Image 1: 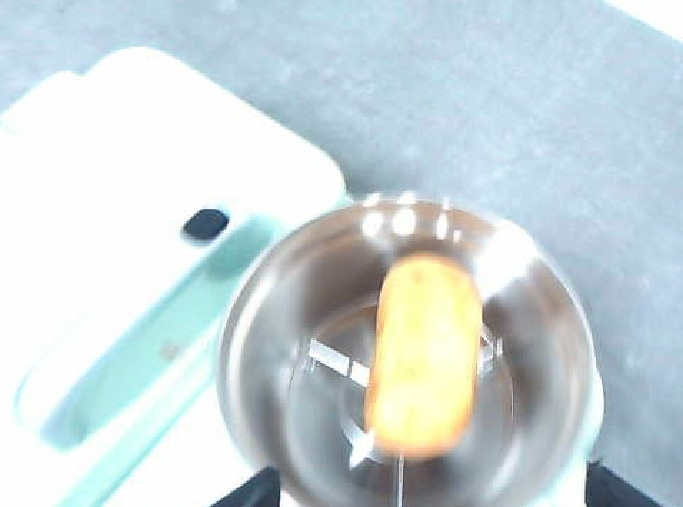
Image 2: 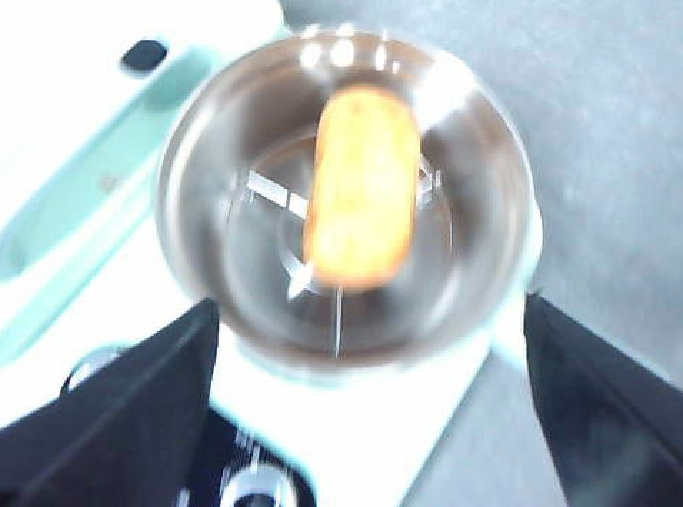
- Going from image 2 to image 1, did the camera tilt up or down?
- Up.
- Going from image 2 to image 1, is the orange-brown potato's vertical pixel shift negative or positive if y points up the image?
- Negative.
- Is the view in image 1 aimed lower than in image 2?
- No.
